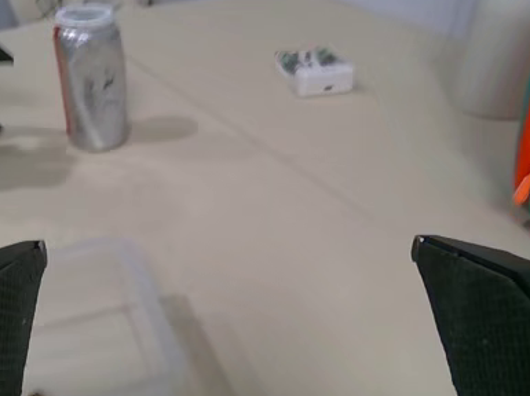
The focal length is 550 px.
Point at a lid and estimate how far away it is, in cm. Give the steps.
Pixel: (92, 15)
Edges: (55, 17), (113, 17)
Apparent span = 113 − 55 = 58 px
True span ≈ 4.4 cm
Distance = focal length × true span ÷ apparent span = 550 × 4.4 ÷ 58 = 41.7 cm
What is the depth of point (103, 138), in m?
0.460
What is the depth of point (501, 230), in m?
0.376
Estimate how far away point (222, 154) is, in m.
0.463
